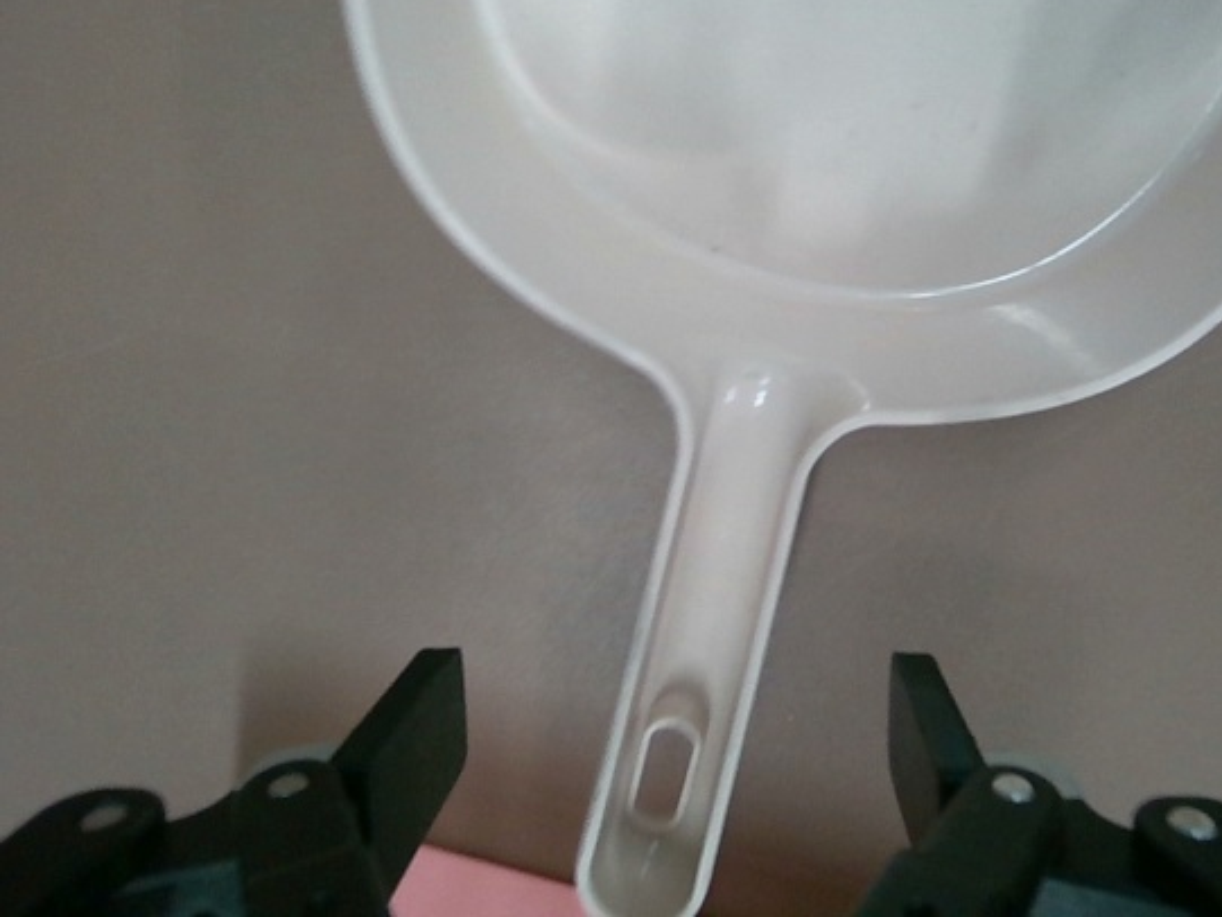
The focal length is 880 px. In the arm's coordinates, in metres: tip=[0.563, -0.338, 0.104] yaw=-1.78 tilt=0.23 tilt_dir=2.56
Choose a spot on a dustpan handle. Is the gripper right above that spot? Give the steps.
Dustpan handle: at (660, 802)
Where the gripper would land: (713, 538)
Gap right in the image: about -0.015 m
Gap up in the image: about -0.075 m
Image right, in the arm's axes = (cos(yaw), sin(yaw)) = (cos(-1.78), sin(-1.78)) = (-0.208, -0.978)
Image up, in the arm's axes = (-sin(yaw), cos(yaw)) = (0.978, -0.208)
Move = gap right * image right + gap up * image up = -0.015 * (-0.208, -0.978) + (-0.075) * (0.978, -0.208) = (-0.070, 0.030) m
Target = tip + move = (0.563, -0.338) + (-0.070, 0.030) = (0.493, -0.308) m
Distance to move = sqrt((-0.070)^2 + 0.030^2) = 0.076 m
Lined up (within 0.02 m)? 0.076 >= 0.02, so no
